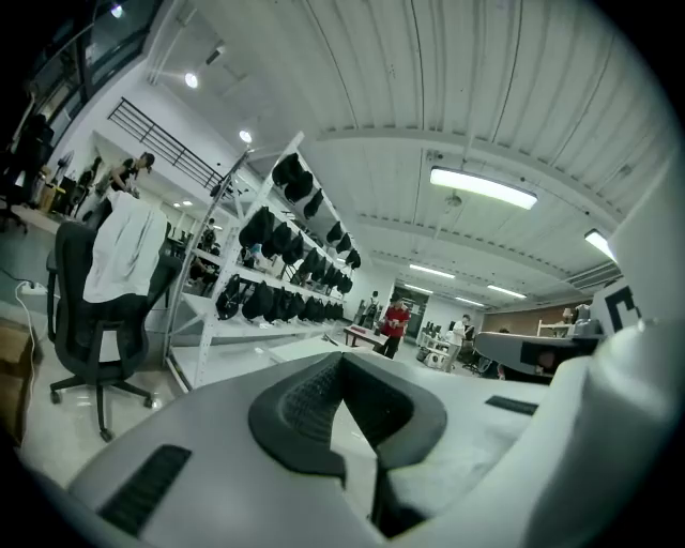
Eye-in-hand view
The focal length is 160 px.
Which is the more distant of pixel (x=322, y=173) and pixel (x=385, y=203)?
pixel (x=385, y=203)
Does pixel (x=419, y=221) appear deeper in the image than pixel (x=399, y=195)?
yes
What is the distance between pixel (x=368, y=187) and pixel (x=399, y=195), measured point to point?
about 0.53 m
Between pixel (x=475, y=174) and pixel (x=368, y=187), which is further from where the shot was taken?
pixel (x=368, y=187)
depth of pixel (x=437, y=197)
about 2.12 m
For the log: distance between pixel (x=437, y=197) and pixel (x=322, y=173)?
about 1.82 m
Find the distance between pixel (x=475, y=174) and pixel (x=419, y=221).
about 1.72 m
